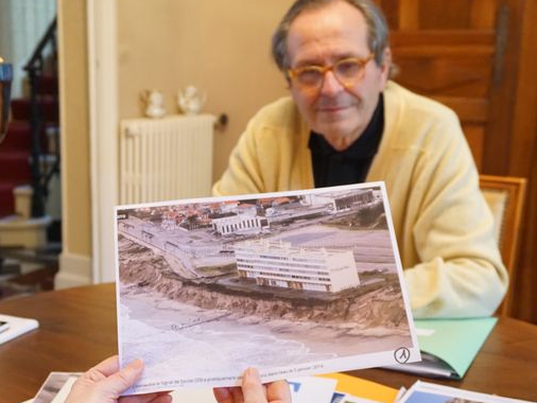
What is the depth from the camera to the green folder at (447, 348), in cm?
112.0
